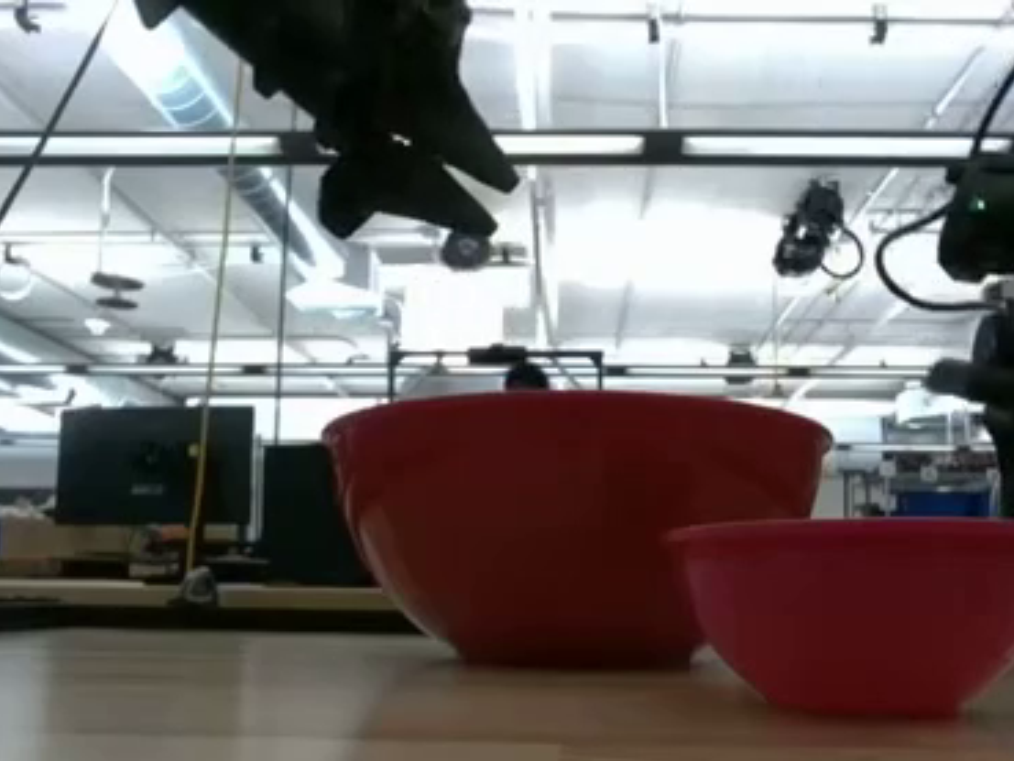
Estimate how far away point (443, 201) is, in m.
0.50
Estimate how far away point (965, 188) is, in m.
0.54
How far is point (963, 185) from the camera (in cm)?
53.8
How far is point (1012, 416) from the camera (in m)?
0.48
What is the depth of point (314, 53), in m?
0.45
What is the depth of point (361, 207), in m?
0.51
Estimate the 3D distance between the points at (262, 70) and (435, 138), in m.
0.11
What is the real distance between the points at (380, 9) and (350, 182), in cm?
13.6
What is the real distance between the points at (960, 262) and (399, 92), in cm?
35.1
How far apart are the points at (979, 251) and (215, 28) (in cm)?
44.6
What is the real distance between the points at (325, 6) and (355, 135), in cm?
6.2
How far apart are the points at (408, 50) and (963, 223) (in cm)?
33.5
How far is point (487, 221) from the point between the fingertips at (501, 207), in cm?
2.1
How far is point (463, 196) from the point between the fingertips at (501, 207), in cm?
3.3
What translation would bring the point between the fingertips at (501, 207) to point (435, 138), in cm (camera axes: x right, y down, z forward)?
-3.0, -2.0, -4.4
